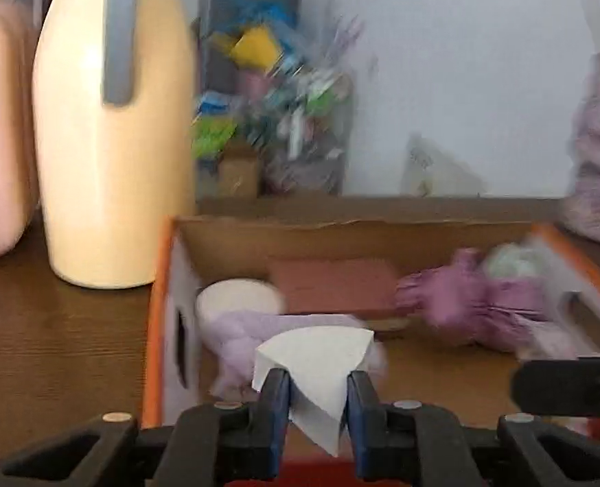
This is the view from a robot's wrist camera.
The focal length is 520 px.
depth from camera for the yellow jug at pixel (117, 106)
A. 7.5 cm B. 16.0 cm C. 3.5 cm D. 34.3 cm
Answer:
D
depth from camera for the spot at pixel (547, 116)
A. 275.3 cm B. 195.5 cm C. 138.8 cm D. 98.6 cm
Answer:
D
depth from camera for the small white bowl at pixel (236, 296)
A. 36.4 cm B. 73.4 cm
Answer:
A
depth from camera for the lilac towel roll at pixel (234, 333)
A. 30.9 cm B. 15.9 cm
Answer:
A
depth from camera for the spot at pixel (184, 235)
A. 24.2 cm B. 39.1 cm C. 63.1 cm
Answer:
B
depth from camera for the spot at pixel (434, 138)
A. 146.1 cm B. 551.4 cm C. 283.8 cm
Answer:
A
